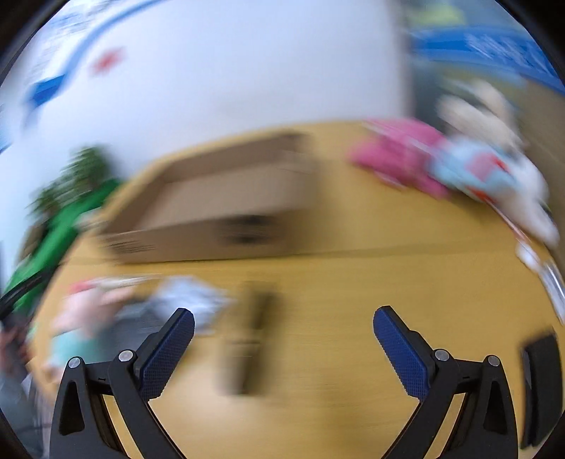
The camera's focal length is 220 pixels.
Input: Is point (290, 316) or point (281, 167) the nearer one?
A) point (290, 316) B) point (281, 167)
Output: A
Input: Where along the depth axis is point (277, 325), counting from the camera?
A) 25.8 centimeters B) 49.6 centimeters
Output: A
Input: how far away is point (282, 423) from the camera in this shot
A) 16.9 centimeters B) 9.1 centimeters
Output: A
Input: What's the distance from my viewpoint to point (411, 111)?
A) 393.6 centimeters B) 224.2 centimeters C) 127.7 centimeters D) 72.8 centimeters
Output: D
